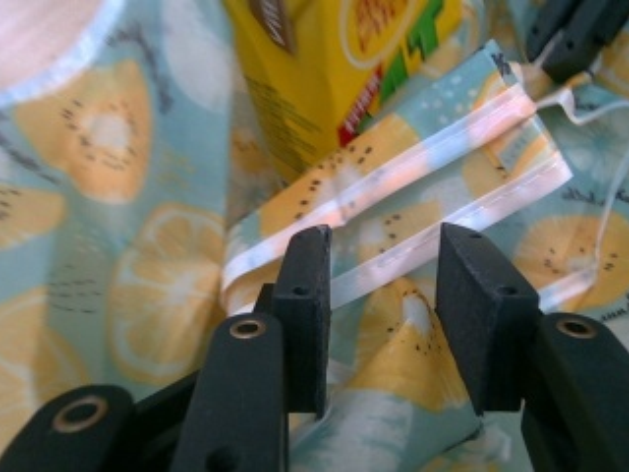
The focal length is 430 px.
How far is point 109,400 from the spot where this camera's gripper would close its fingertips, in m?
0.071

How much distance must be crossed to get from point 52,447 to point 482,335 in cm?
6.5

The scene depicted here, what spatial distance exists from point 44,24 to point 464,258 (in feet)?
1.118

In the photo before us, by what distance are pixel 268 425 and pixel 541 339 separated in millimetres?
43

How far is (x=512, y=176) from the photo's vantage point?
130 millimetres

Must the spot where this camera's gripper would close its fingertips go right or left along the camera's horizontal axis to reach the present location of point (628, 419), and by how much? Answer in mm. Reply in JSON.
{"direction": "right", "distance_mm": 20}

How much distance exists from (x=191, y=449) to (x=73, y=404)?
0.022 m

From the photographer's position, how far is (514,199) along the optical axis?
0.129 m

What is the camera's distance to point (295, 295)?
73 mm

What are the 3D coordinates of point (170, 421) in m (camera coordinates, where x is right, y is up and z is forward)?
(-0.022, -0.028, 0.066)

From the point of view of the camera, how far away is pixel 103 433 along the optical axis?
0.173 feet

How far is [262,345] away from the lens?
0.209 feet

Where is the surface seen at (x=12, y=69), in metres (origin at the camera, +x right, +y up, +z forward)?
(-0.189, 0.104, 0.278)

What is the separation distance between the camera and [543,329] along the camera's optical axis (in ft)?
0.212

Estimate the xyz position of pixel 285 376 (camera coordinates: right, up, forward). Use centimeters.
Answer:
(-0.4, -2.1, 6.4)

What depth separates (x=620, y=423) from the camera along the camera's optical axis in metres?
0.047

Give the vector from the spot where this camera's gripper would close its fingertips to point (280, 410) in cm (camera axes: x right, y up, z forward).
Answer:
(-2.1, -1.3, -6.1)

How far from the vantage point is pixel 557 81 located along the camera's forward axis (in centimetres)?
17.8

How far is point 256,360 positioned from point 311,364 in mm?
18

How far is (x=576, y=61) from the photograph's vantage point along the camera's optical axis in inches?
6.59
